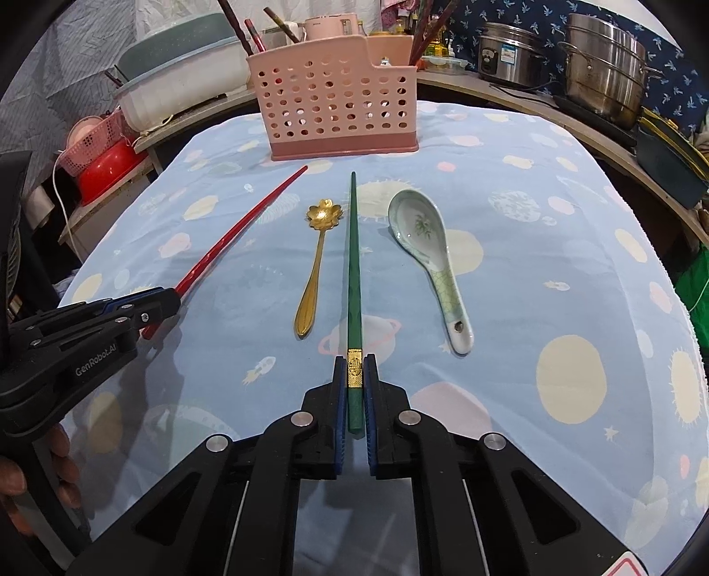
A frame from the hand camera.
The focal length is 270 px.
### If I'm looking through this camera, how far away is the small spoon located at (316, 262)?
18.9 centimetres.

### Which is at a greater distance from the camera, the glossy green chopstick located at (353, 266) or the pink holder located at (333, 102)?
The pink holder.

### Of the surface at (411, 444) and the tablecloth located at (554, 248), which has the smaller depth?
The surface at (411, 444).

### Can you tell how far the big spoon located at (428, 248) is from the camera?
18.1 centimetres.

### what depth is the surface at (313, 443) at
6.8 centimetres.

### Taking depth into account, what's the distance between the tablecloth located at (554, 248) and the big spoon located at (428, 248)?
10.5 centimetres.

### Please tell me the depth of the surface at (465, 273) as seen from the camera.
16.8 centimetres.

